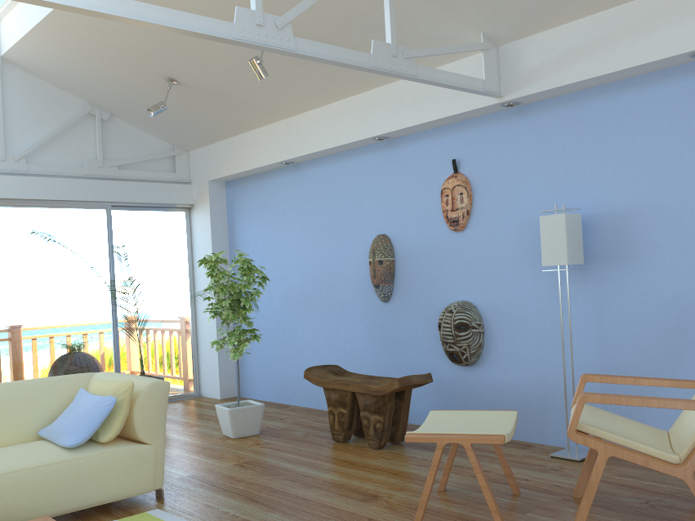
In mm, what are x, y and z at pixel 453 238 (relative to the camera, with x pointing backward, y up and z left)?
(-5176, 154, -759)

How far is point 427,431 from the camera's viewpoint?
132 inches

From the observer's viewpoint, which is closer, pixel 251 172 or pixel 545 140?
pixel 545 140

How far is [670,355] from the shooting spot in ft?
13.2

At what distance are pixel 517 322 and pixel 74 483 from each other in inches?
112

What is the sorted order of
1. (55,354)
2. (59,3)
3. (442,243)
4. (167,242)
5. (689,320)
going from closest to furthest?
1. (59,3)
2. (689,320)
3. (442,243)
4. (55,354)
5. (167,242)

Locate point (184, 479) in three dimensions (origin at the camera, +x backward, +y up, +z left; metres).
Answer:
(-4.27, -1.30, 0.97)

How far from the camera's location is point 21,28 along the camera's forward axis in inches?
235

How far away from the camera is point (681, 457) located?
2.92 m

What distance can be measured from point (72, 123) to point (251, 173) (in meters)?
1.72

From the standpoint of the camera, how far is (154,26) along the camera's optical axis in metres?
3.04

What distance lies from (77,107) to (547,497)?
217 inches

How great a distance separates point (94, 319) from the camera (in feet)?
22.4

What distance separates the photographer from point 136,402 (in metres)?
3.82

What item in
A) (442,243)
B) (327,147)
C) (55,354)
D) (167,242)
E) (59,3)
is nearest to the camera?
(59,3)

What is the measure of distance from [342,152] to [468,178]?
1371 millimetres

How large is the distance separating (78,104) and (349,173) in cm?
281

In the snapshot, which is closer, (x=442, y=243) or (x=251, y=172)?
(x=442, y=243)

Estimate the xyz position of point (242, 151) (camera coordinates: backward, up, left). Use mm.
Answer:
(-6816, 1019, 978)

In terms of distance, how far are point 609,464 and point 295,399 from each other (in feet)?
10.6

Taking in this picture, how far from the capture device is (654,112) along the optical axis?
4.06 meters

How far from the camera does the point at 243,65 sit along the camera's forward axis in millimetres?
5579

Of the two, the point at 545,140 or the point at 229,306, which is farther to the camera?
the point at 229,306
